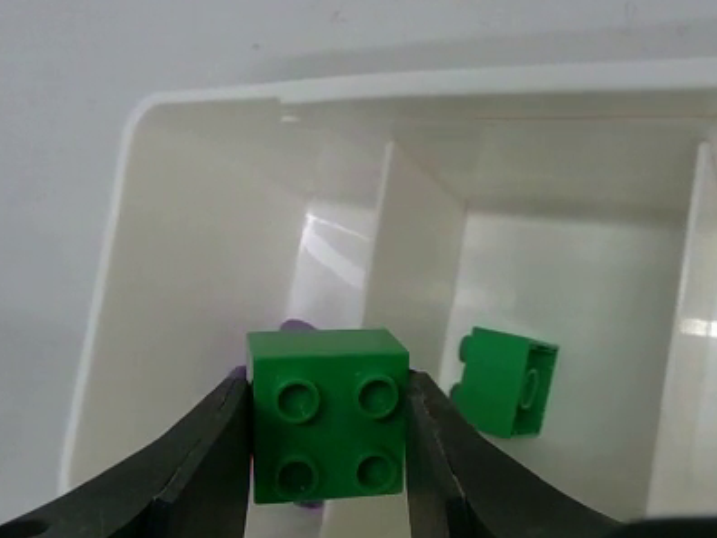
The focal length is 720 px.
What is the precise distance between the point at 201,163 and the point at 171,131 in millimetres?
18

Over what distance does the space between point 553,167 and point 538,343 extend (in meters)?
0.053

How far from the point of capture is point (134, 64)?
389 mm

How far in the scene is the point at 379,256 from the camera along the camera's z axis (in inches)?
8.43

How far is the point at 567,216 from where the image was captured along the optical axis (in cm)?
24.7

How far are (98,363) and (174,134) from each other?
8.1cm

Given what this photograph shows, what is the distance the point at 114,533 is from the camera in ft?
0.226

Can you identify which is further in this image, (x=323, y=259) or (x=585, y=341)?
(x=323, y=259)

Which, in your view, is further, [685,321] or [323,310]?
[323,310]

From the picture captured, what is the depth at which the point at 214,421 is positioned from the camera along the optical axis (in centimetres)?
11.4

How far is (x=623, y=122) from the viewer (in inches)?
6.72

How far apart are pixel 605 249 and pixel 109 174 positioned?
264 mm

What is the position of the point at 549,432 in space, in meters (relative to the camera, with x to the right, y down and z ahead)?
(0.064, 0.055, 0.239)

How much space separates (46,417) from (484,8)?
0.300 m

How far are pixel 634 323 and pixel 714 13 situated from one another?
0.350ft

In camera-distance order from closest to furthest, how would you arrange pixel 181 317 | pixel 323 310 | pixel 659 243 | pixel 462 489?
pixel 462 489, pixel 659 243, pixel 181 317, pixel 323 310

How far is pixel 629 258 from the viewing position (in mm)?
236

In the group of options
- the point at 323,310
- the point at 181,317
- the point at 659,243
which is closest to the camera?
the point at 659,243

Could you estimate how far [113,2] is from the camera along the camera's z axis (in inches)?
16.09

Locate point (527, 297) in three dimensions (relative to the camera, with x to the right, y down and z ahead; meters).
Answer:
(0.059, 0.010, 0.251)

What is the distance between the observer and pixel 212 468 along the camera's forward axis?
4.04 inches

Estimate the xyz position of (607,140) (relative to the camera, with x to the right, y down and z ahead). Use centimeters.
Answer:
(6.3, -3.3, 18.3)

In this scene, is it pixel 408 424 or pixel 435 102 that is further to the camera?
pixel 435 102
